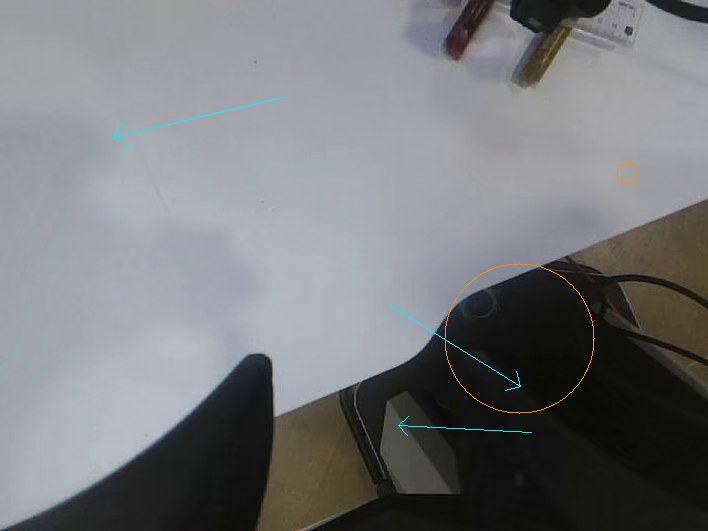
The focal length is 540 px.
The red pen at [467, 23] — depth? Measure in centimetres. 35.1 cm
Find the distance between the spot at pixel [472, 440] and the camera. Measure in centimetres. 10.5 cm
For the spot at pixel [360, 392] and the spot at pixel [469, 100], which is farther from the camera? the spot at pixel [360, 392]
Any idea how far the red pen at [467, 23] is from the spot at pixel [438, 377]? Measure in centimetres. 71.2 cm
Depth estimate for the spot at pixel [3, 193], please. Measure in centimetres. 34.1 cm
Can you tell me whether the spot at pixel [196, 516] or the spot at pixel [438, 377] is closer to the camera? the spot at pixel [196, 516]
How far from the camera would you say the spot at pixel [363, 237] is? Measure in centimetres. 35.2 cm
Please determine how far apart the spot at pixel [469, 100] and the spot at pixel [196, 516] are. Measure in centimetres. 33.3 cm
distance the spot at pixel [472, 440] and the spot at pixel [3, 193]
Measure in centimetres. 34.4 cm
